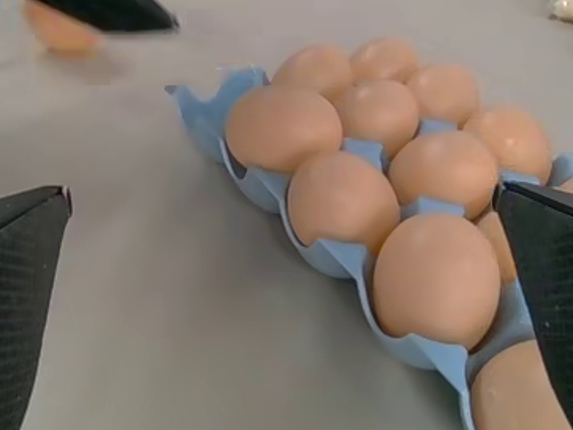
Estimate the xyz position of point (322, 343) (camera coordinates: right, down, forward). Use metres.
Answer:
(0.012, 0.045, 0.228)

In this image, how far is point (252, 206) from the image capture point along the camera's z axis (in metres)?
0.28

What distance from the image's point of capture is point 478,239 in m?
0.21

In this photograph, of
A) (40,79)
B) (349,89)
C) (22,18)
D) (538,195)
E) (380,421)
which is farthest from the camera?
(22,18)

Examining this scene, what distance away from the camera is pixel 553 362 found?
0.09 m

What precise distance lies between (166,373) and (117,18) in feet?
0.44

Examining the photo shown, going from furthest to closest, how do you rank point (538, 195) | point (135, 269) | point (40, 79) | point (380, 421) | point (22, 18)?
1. point (22, 18)
2. point (40, 79)
3. point (135, 269)
4. point (380, 421)
5. point (538, 195)

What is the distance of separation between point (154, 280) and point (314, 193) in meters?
0.07

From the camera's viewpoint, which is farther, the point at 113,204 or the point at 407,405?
the point at 113,204

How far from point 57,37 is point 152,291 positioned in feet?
0.71

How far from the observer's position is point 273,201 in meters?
0.26

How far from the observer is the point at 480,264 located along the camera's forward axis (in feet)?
0.67

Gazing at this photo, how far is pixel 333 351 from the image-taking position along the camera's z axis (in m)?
0.23

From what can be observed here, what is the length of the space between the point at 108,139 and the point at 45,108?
4.7 centimetres

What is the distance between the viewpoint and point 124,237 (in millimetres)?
255

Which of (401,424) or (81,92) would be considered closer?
(401,424)

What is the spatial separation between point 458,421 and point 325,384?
4.4 centimetres

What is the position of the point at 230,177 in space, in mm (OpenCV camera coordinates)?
(-27, -18, 299)

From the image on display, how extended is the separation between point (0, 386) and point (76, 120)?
0.27 m

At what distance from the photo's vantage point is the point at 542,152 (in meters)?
0.28

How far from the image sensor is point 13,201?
0.09 meters

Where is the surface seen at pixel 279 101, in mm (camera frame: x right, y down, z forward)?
(-3, -47, 254)
